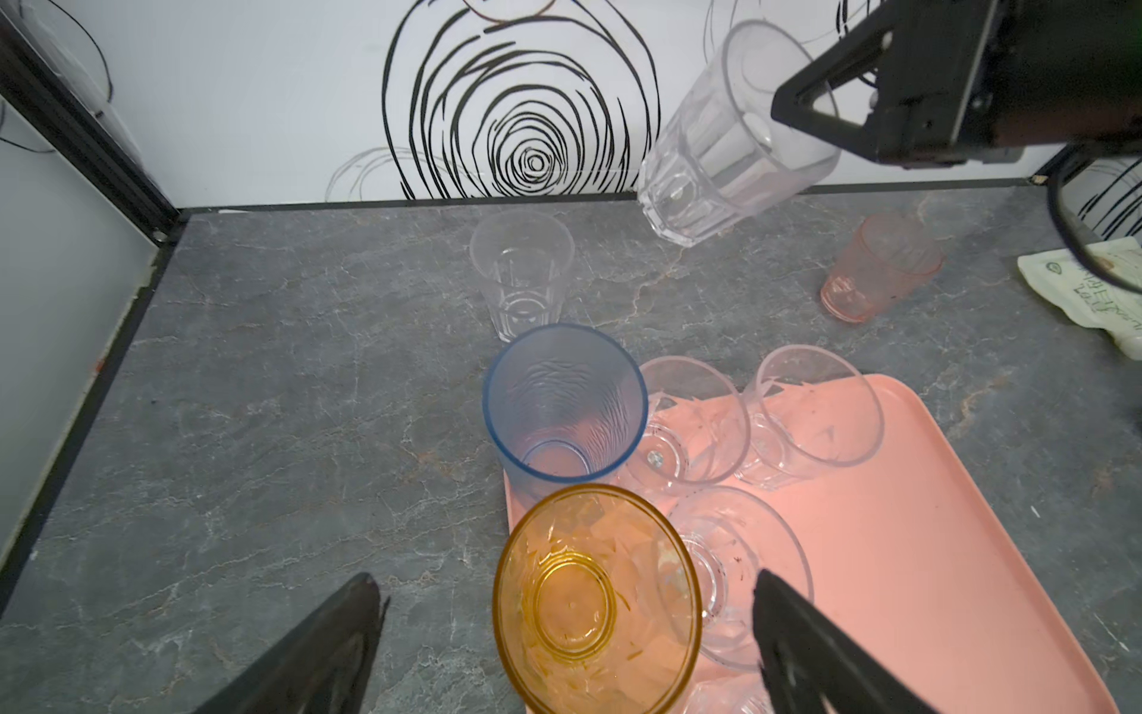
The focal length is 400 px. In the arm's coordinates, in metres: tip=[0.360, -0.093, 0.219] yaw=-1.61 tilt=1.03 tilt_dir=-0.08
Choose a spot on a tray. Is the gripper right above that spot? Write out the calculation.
Tray: pixel (925, 583)
Where the gripper would land: (541, 618)
Error right in the image ≈ 0.288 m
Error up in the image ≈ 0.019 m
Image right, in the arm's axes = (cos(yaw), sin(yaw)) = (cos(-1.61), sin(-1.61)) = (-0.039, -0.999)
Image up, in the arm's axes = (-sin(yaw), cos(yaw)) = (0.999, -0.039)
Move = error right * image right + error up * image up = 0.288 * (-0.039, -0.999) + 0.019 * (0.999, -0.039) = (0.008, -0.288) m
New position = tip + move = (0.360, -0.093) + (0.008, -0.288) = (0.368, -0.381) m
Length of the move = sqrt(0.008^2 + (-0.288)^2) = 0.288 m
Lined up (within 0.02 m)? 0.288 >= 0.02, so no
